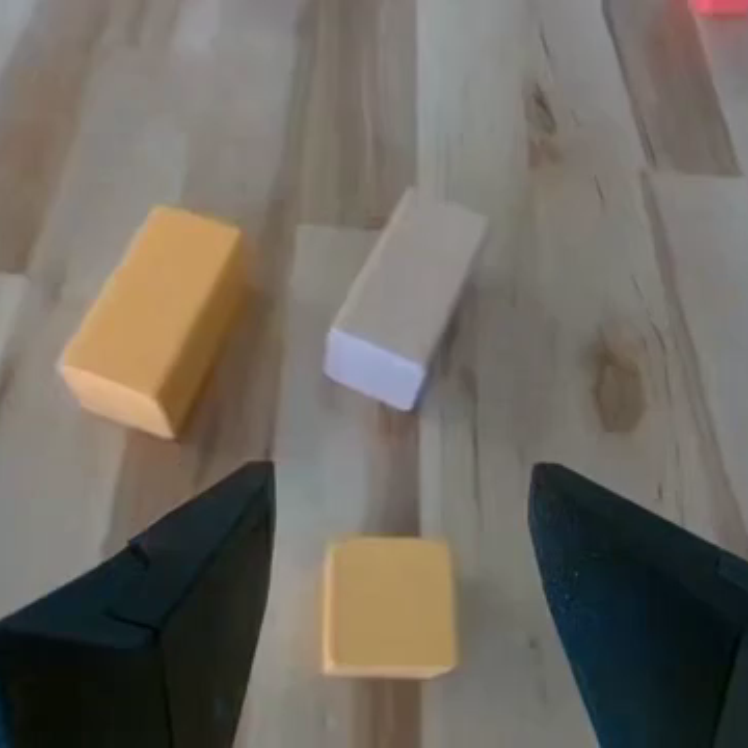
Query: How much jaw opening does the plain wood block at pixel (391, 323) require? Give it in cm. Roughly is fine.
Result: 3 centimeters.
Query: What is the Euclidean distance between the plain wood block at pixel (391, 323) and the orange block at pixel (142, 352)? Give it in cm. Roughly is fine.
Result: 7 centimeters.
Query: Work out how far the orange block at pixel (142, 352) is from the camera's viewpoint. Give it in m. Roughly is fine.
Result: 0.18 meters.
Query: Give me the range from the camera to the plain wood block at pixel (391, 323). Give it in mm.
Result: 191 millimeters.
